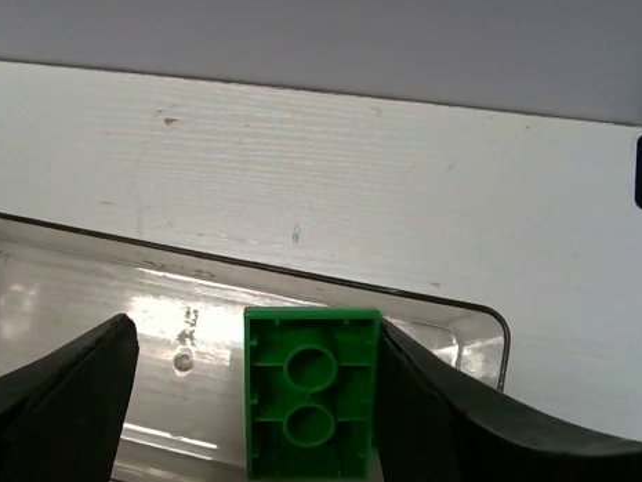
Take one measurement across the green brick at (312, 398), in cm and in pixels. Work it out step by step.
Actual size ≈ 4.6 cm
Endpoints: (312, 308), (312, 479)
Apparent size = 479 − 308 = 171 px
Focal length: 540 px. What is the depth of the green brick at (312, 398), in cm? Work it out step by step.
Distance = focal length × actual size / apparent size = 540 × 4.6 / 171 = 14.5 cm
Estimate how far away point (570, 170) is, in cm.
23.2
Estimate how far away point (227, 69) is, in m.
0.25
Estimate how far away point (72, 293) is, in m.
0.24
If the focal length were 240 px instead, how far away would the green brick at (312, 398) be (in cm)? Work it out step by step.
Distance = focal length × actual size / apparent size = 240 × 4.6 / 171 = 6.5 cm
